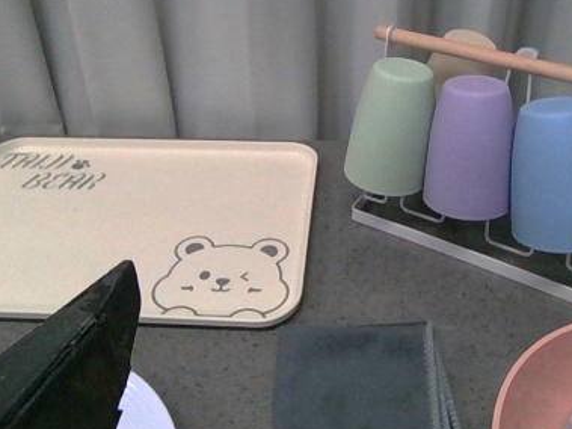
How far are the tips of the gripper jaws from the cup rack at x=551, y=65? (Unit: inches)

I estimate 17.3 in.

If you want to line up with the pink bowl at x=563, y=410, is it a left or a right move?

Right, that's it.

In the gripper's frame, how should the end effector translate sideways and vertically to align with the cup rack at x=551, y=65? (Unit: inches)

Move 7.0 in right and 4.8 in down.

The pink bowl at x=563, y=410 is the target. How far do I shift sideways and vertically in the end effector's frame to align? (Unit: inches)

Move 5.3 in right and 9.9 in down.

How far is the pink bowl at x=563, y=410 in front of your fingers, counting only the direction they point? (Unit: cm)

15.6 cm forward.

